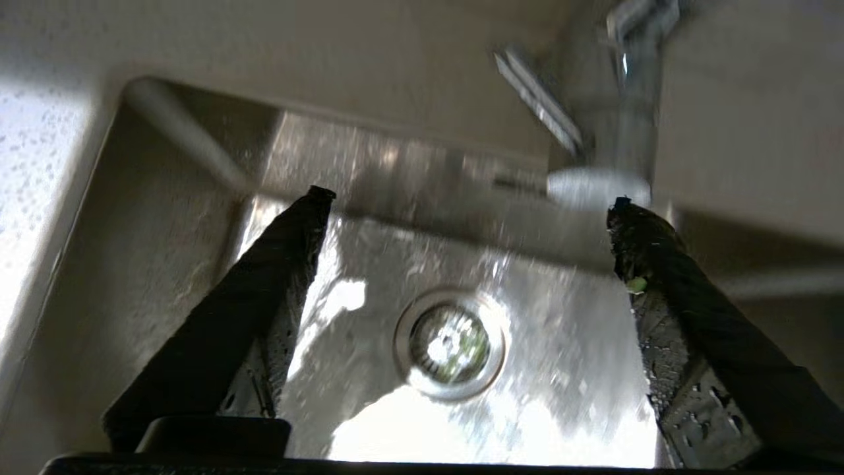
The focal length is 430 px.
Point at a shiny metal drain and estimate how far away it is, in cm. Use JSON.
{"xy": [450, 330], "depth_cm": 44.2}
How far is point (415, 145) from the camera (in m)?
0.260
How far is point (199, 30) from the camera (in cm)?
24.5
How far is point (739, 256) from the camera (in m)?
0.331
